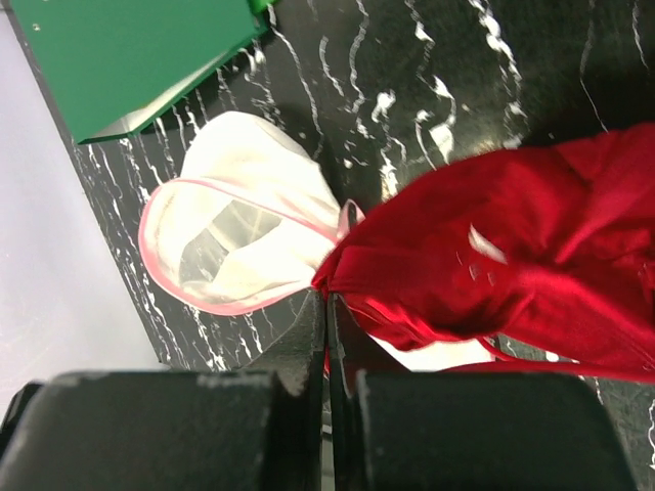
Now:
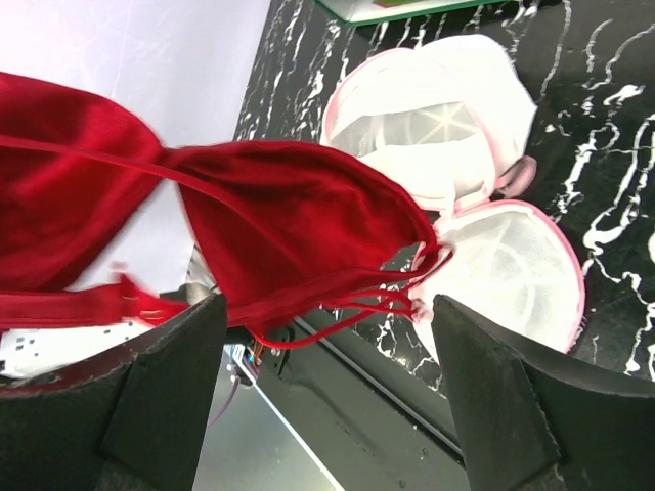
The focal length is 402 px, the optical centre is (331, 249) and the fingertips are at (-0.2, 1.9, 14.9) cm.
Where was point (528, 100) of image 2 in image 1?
[305, 161]
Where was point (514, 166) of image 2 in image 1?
[340, 218]
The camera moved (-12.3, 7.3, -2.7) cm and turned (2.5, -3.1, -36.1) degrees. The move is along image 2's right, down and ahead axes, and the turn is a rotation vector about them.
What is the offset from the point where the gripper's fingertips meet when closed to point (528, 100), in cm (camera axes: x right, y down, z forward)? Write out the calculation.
Same point in image 1: (305, 161)
Lens distortion: small
With the camera's turn undone = (305, 161) rotated by (-2.5, 3.1, 36.1) degrees = (377, 186)
Parallax in x = 377 - 528 = -151 px
Pixels from centre = 377 - 331 = 46 px
Depth = (focal length * move right - pixels from centre * move ahead) / parallax = (402 * (-12.3) - 46 * (-2.7)) / (-151) = (-4944.6 - (-124.2)) / (-151) = -4820.4 / (-151) = 31.9 cm
Right of the camera ≈ 15.8 cm
Down from the camera ≈ -12.0 cm
From the fingertips = (right, down, depth) - fingertips = (15.8, -12.0, 31.9) - (-0.2, 1.9, 14.9) = (16.0, -13.9, 17.0) cm
Is that point where the fingertips would close? no
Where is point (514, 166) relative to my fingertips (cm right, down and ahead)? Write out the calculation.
Same point in image 1: (340, 218)
Lens distortion: small
With the camera's turn undone = (340, 218) rotated by (-2.5, 3.1, 36.1) degrees = (372, 252)
Parallax in x = 372 - 514 = -142 px
Pixels from centre = 372 - 331 = 41 px
Depth = (focal length * move right - pixels from centre * move ahead) / parallax = (402 * (-12.3) - 41 * (-2.7)) / (-142) = (-4944.6 - (-110.7)) / (-142) = -4833.9 / (-142) = 34.0 cm
Right of the camera = (x - centre x) * depth / focal length = (514 - 331) * 34.0 / 402 = 15.5 cm
Down from the camera = (y - centre y) * depth / focal length = (166 - 249) * 34.0 / 402 = -7.0 cm
From the fingertips = (right, down, depth) - fingertips = (15.5, -7.0, 34.0) - (-0.2, 1.9, 14.9) = (15.7, -8.9, 19.1) cm
Is that point where the fingertips would close? no
